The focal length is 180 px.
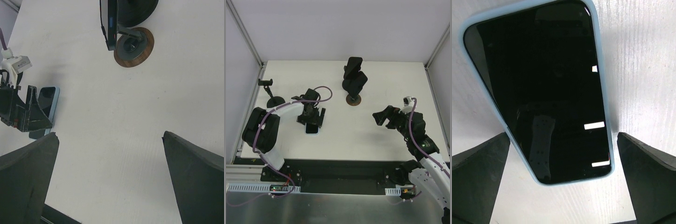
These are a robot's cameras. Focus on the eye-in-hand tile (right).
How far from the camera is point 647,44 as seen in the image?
108mm

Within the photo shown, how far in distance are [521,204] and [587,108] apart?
0.508 feet

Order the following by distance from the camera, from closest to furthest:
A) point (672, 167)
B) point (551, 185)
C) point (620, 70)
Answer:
point (672, 167)
point (620, 70)
point (551, 185)

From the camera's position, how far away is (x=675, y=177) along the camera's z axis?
7.0 cm

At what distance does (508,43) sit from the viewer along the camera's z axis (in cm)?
9.5

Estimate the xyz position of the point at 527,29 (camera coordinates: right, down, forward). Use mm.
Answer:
(-18, -41, 91)

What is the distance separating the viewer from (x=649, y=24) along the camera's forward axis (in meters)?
0.10

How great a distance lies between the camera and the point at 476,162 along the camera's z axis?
9.4 cm

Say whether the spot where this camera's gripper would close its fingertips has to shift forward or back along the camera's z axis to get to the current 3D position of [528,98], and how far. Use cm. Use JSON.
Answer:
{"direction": "back", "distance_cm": 3.5}

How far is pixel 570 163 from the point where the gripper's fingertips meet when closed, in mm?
25

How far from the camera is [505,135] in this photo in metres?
0.14

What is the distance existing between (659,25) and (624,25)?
0.02 m

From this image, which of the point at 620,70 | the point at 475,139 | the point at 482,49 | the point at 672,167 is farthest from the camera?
the point at 475,139

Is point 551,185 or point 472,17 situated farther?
point 551,185

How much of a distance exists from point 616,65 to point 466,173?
10.2 centimetres

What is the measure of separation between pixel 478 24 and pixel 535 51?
0.03 m

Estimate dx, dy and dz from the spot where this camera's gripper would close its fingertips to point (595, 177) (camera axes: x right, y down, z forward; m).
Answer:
(0.030, 0.040, 0.017)

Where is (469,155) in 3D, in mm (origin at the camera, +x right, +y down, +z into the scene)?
(-48, 22, 93)

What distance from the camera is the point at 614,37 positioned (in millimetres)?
104

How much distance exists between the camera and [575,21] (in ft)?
0.30

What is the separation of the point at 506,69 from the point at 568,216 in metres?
0.21

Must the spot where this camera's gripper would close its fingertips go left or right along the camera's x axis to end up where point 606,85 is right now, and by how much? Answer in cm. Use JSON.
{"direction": "right", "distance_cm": 2.9}

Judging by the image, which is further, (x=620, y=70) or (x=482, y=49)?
(x=620, y=70)

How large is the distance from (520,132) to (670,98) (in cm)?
11.1

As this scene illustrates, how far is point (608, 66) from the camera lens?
0.11m

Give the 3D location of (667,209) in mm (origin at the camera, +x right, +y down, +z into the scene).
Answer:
(44, 41, 76)
